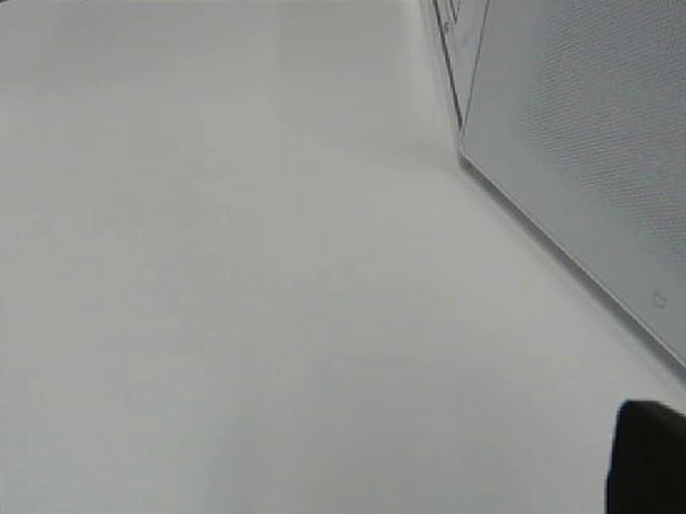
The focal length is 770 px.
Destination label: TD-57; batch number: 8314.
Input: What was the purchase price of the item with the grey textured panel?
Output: The photo cannot show that.
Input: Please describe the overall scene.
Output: A smooth, pale grey surface occupies most of the view. A grey panel with a finely textured area stands at the upper right, and a black shape is partly visible in the lower right corner.
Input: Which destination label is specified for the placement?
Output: The specified destination label is TD-57.
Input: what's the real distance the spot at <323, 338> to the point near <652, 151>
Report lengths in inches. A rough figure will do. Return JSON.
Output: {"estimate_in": 7}
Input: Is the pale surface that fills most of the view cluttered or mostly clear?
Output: The pale surface is mostly clear.
